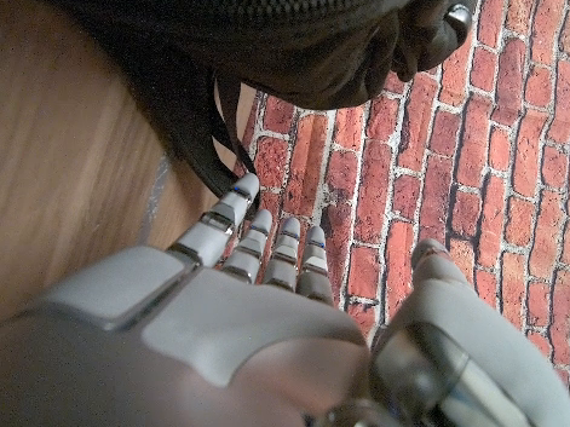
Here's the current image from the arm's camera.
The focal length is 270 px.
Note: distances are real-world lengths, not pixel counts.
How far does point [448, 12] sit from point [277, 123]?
36.0 centimeters

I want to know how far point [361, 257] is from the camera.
47.8 centimeters

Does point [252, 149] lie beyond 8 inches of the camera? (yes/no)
yes

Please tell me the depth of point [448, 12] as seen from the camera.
16.5 centimeters

